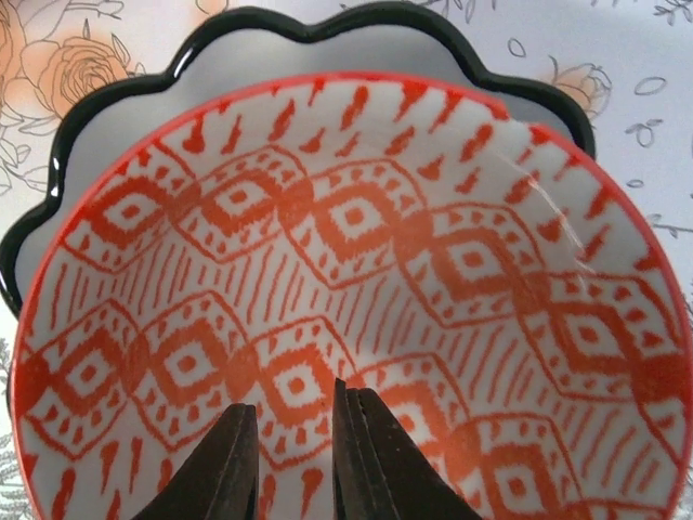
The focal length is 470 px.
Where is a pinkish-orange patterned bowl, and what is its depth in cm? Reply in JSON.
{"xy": [354, 232], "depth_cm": 12.1}
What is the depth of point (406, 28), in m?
0.092
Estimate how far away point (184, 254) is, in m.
0.113
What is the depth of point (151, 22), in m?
0.136
